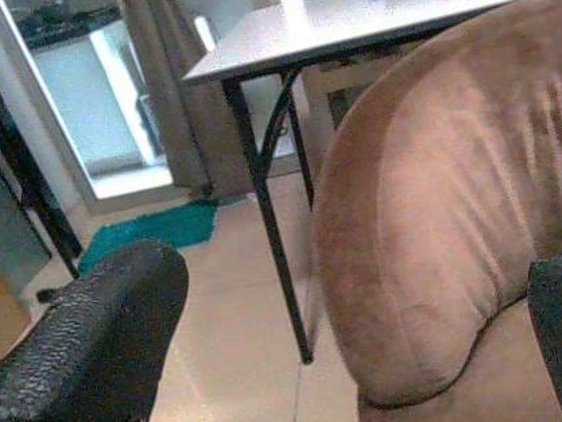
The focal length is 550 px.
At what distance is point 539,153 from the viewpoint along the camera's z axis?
68.5 centimetres

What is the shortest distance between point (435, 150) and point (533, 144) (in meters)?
0.143

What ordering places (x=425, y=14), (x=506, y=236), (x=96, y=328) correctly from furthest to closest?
(x=425, y=14) → (x=506, y=236) → (x=96, y=328)

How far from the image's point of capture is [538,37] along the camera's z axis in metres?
0.697

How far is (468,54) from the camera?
70.2 cm

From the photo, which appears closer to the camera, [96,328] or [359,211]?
[96,328]

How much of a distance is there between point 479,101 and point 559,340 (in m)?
0.651

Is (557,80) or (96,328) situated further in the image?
(557,80)

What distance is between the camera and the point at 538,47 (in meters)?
0.693

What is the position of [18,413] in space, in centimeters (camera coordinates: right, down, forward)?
(-2.8, 2.1, 5.8)

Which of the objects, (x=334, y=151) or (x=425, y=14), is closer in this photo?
(x=334, y=151)

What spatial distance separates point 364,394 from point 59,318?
604 millimetres

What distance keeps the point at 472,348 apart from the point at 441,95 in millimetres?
318

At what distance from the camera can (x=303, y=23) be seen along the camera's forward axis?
110.5cm

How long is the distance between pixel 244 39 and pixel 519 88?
0.600m

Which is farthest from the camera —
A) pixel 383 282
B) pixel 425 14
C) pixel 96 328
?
pixel 425 14

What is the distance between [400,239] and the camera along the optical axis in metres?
0.583

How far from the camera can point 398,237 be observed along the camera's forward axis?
1.912 ft

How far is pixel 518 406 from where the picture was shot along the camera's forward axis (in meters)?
0.565

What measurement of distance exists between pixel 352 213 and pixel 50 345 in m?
0.537

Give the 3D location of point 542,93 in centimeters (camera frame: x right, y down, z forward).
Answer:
(33.3, -15.0, 68.5)

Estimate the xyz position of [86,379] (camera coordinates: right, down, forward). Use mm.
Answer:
(-23, 20, 65)

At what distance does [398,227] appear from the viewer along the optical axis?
1.926ft
